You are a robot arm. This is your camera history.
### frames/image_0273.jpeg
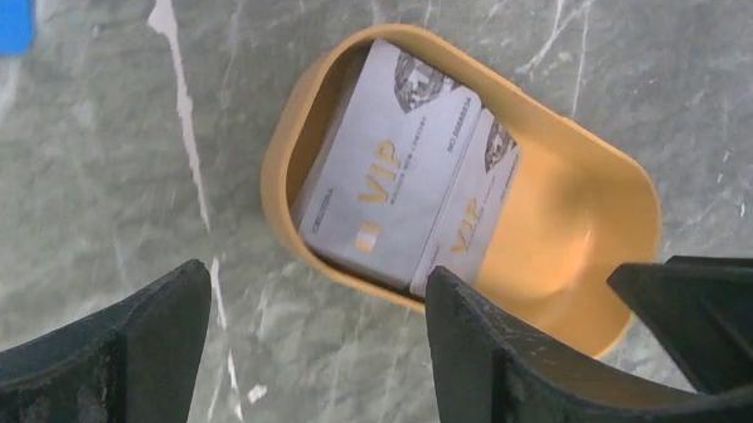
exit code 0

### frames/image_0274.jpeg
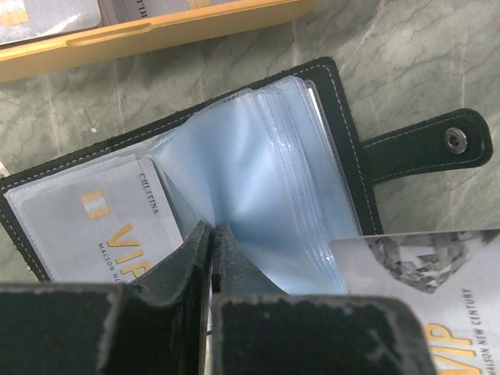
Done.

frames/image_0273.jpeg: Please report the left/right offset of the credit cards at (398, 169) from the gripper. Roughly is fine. Close to 3 cm to the right.
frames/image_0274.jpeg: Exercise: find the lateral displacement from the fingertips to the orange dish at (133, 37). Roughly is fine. Something like 2 cm to the left.
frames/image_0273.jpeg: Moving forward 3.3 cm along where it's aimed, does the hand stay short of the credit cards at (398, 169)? yes
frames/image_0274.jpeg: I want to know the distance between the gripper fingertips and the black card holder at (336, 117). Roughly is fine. It's 7 cm.
